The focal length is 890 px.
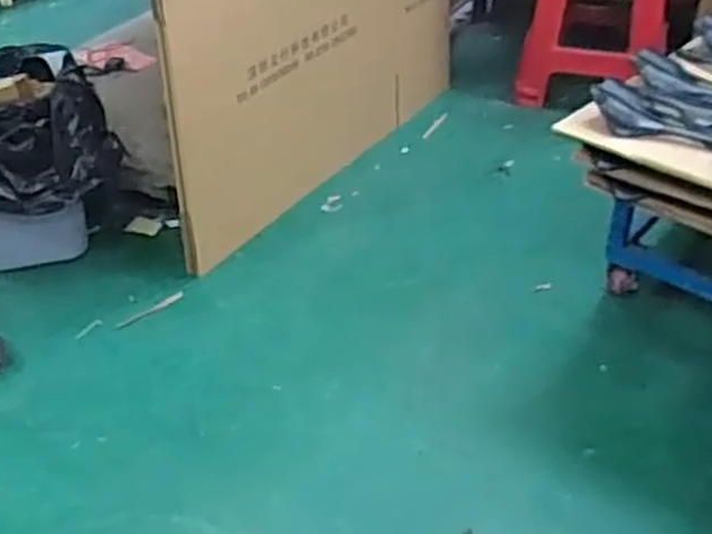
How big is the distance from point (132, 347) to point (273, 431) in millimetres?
332

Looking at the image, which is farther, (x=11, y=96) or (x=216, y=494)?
(x=11, y=96)

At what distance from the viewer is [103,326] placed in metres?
1.66

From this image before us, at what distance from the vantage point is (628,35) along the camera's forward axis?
86.83 inches

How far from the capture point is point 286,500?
1.34 meters

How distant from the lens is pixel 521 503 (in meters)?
1.32

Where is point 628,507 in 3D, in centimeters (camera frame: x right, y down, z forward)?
(38.2, 33.7, 133.1)

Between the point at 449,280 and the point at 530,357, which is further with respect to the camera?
the point at 449,280

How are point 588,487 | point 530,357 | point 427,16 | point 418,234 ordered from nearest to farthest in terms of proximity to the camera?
point 588,487
point 530,357
point 418,234
point 427,16

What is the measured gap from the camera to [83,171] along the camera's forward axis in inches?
62.83

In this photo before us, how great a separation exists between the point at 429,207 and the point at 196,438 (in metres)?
0.76

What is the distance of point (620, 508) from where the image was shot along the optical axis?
132.5cm

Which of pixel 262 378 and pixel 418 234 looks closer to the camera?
pixel 262 378

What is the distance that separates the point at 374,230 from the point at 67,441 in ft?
2.52

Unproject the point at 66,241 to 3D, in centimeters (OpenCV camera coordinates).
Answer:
(-60.3, -5.3, 182.0)

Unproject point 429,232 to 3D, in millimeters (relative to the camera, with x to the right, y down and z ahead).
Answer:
(148, -73, 1859)

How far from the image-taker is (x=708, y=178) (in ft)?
4.50

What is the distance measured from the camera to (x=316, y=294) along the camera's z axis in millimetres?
1660

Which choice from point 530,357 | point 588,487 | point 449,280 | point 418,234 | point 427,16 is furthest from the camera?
point 427,16

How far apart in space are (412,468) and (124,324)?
2.052 feet

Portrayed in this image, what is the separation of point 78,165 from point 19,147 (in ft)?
0.37

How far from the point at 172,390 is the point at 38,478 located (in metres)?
0.26

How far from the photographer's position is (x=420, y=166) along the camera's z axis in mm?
2072
